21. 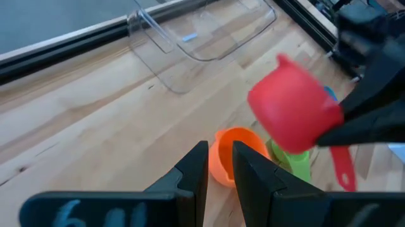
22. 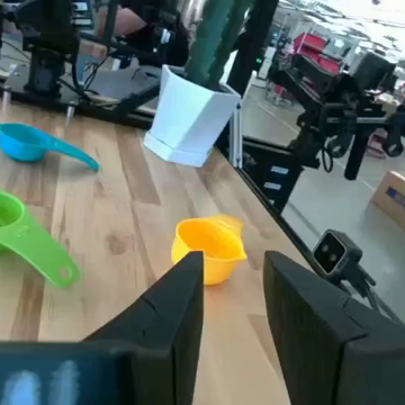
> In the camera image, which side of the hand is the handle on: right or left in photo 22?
Left
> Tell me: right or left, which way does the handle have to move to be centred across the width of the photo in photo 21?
Left
